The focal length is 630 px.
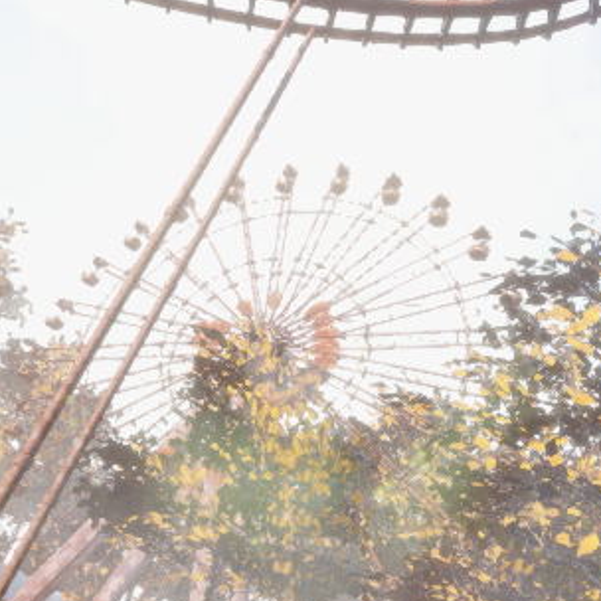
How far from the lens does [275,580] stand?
25.6 metres

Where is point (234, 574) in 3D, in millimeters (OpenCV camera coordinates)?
(-2765, 11545, 26092)

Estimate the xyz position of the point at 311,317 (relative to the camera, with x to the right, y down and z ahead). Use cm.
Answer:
(94, 154, 5254)

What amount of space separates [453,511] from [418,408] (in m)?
6.44

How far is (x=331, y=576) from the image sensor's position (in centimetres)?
2715

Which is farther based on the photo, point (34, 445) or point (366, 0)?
point (366, 0)

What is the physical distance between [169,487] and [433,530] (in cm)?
4514

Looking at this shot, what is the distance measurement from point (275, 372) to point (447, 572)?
31.8 metres

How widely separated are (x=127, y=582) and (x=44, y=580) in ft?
26.8

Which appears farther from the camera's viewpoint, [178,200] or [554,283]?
[554,283]

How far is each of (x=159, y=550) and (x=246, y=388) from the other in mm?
8859

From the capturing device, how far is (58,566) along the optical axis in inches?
1586

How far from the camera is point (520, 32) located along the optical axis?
1546cm

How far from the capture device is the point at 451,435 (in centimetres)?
3035

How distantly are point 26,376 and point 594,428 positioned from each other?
158 ft

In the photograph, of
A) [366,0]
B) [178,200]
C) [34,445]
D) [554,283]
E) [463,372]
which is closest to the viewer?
[34,445]

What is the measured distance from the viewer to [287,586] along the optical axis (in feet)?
90.0

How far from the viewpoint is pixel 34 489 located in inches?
3007

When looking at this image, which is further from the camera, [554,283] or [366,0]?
[554,283]

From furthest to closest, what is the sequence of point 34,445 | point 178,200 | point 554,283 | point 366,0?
point 554,283
point 366,0
point 178,200
point 34,445

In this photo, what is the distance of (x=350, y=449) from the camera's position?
30.5 meters

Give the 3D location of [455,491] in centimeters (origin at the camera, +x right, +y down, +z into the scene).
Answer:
(793, 980, 3166)

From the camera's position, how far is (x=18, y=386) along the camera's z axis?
7518cm
